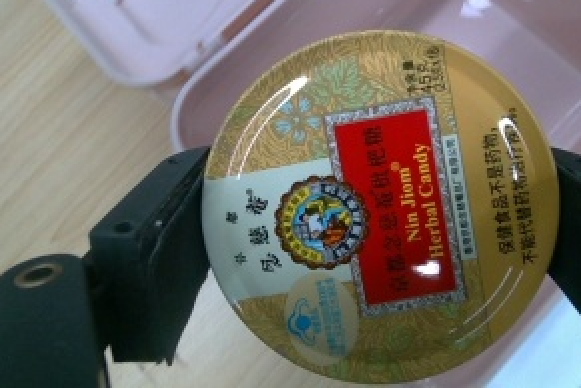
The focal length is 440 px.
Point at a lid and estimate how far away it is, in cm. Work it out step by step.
Pixel: (382, 201)
Endpoints: (202, 207), (558, 207)
Size in the image = 558 - 202 = 356 px
Real size: about 6.6 cm
Depth = focal length * real size / size in the image = 440 * 6.6 / 356 = 8.2 cm
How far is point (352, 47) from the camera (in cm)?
8.0
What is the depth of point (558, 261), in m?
0.09
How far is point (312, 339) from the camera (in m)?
0.08
